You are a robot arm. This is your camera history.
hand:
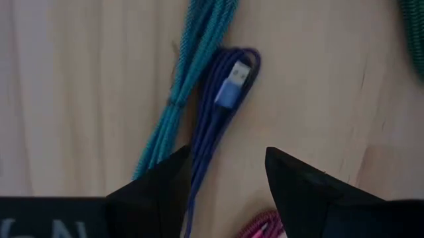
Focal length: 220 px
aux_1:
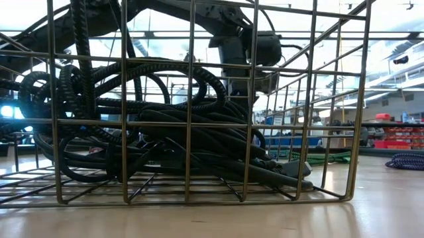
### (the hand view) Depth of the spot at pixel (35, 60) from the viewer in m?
0.144 metres

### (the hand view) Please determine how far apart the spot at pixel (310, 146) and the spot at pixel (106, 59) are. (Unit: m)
0.158 metres

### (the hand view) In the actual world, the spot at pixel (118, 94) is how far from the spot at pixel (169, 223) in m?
0.109 metres

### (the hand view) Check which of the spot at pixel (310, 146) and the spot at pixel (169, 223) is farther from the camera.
the spot at pixel (310, 146)

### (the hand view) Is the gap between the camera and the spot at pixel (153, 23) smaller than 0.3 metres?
yep

